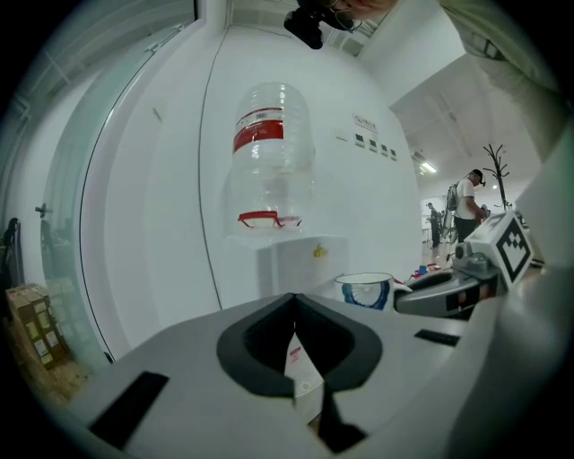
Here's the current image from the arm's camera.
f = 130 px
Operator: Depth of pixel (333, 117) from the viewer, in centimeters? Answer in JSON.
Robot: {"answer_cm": 72.2}
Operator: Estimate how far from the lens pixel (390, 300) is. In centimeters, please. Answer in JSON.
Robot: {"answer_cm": 12.8}
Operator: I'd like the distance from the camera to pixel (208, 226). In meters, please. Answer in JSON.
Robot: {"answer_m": 0.506}
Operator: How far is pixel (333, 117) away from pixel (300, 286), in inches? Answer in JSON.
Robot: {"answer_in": 39.7}
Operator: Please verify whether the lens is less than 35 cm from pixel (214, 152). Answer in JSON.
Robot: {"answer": false}
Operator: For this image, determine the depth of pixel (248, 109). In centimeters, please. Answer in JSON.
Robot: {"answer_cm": 28.8}
